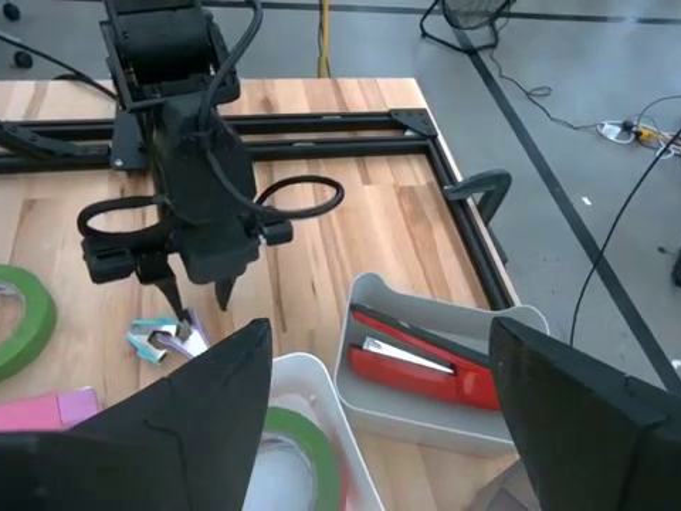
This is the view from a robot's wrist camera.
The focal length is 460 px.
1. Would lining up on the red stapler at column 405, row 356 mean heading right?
yes
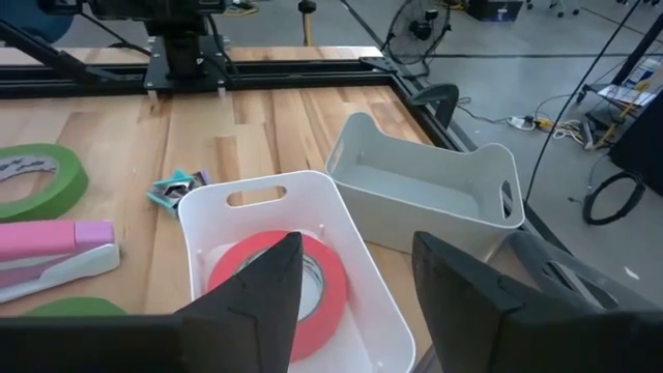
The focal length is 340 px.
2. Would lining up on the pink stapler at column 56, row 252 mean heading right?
no
